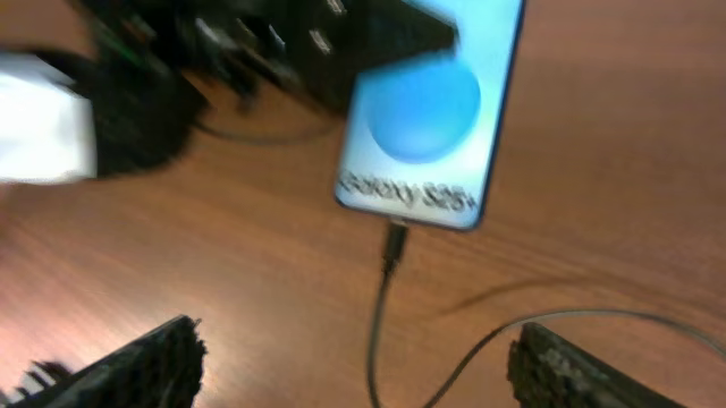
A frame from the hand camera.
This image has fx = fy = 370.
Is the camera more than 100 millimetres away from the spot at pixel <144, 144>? Yes.
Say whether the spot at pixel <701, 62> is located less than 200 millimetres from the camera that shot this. No.
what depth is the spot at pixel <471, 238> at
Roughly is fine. Roughly 391 millimetres.
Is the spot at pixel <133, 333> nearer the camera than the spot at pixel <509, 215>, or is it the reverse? The spot at pixel <509, 215>.
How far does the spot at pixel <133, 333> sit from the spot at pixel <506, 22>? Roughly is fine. Roughly 526 millimetres.
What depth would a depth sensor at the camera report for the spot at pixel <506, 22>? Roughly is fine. Roughly 179 millimetres.
